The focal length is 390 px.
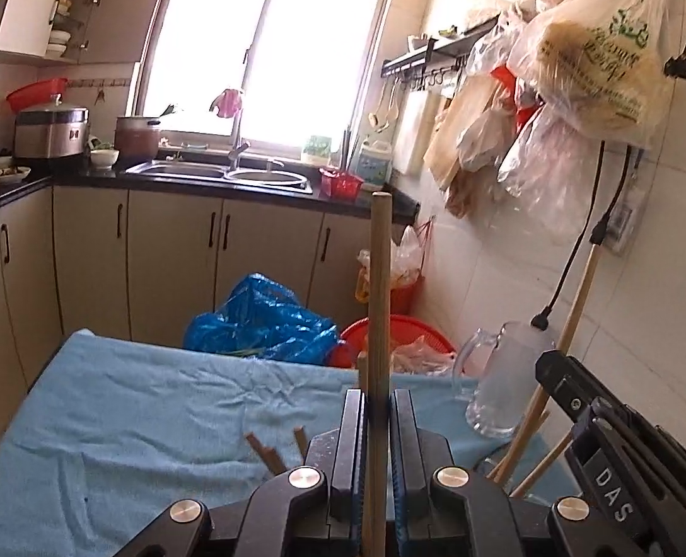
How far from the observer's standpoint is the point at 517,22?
0.62m

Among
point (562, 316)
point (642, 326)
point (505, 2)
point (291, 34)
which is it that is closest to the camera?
point (642, 326)

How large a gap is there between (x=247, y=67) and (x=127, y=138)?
2.203 feet

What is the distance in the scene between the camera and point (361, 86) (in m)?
1.74

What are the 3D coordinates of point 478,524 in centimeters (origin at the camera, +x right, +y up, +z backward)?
(2.4, -4.5, -5.8)

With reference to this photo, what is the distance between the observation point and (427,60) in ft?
3.84

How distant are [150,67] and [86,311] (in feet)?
3.97

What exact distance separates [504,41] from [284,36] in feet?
4.49

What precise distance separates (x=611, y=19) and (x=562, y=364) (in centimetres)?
54.1

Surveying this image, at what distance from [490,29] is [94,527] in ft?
3.84

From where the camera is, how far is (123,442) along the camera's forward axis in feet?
1.12

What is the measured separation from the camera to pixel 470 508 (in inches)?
2.45

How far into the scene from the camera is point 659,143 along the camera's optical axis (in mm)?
441

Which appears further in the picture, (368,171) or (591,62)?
(368,171)

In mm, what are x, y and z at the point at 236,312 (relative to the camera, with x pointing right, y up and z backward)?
(-258, -81, -914)

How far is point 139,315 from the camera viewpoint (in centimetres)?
140.4

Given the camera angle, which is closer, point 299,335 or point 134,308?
point 299,335

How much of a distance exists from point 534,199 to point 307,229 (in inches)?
35.56

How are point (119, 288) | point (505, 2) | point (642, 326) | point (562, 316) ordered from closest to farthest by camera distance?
1. point (642, 326)
2. point (562, 316)
3. point (505, 2)
4. point (119, 288)

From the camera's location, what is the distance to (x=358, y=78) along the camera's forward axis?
1.78 meters

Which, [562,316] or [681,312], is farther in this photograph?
[562,316]

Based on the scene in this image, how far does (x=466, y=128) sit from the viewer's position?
2.885 feet

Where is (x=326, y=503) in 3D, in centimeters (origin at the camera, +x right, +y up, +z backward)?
(-0.4, -4.8, -7.4)
